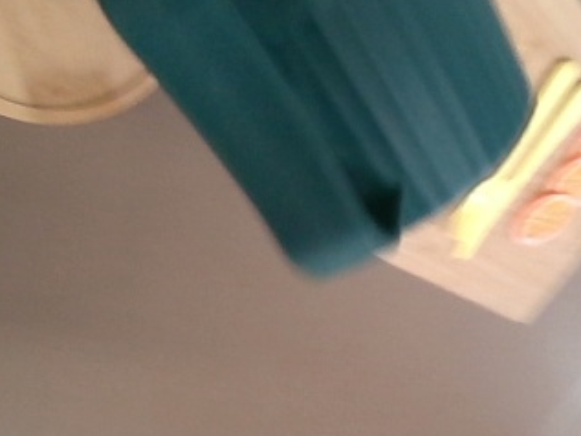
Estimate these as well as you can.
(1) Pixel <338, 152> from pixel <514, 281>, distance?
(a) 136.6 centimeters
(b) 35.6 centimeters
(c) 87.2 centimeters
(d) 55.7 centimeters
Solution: (d) 55.7 centimeters
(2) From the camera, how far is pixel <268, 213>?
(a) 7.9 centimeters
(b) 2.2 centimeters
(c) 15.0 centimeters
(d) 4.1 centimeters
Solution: (c) 15.0 centimeters
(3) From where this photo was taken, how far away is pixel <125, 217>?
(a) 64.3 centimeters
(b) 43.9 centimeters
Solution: (b) 43.9 centimeters
